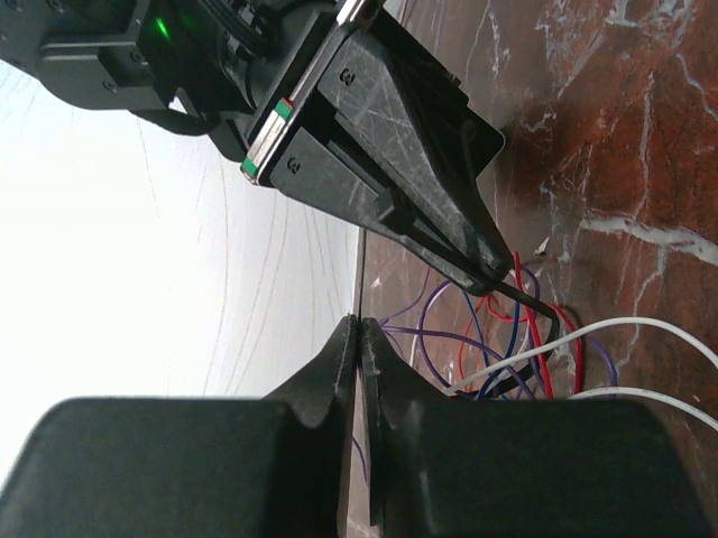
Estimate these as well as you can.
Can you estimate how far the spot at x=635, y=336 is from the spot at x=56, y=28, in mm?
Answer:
252 mm.
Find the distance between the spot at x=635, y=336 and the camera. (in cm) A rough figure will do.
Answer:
14 cm.
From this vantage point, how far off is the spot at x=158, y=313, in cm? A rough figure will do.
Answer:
64 cm.
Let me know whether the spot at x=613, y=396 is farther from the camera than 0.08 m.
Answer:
Yes.
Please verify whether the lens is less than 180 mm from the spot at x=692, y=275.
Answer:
Yes.
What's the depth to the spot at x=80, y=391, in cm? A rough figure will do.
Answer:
61 cm.
